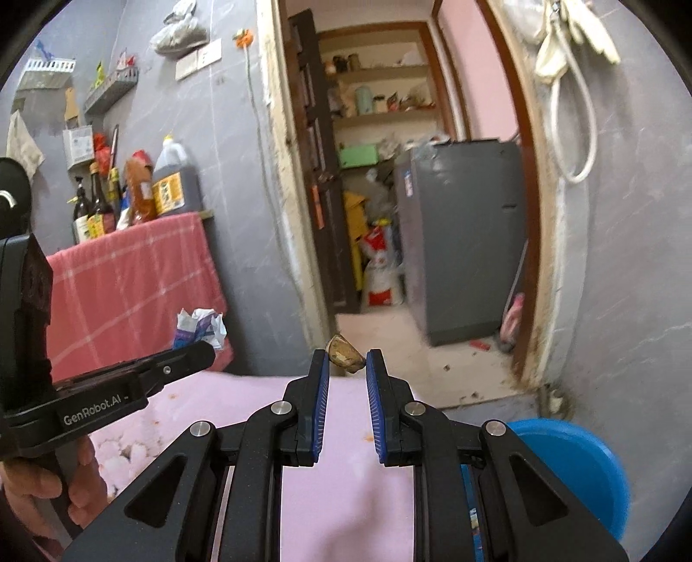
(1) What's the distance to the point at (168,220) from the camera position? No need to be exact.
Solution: 479 millimetres or so.
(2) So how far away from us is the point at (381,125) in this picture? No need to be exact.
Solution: The camera is 1629 millimetres from the point at (381,125).
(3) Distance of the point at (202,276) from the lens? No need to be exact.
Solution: Depth: 589 millimetres.
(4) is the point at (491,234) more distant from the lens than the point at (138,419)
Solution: Yes.
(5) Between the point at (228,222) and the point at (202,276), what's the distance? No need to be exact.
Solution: Approximately 168 millimetres.
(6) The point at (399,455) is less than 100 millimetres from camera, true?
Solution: Yes.
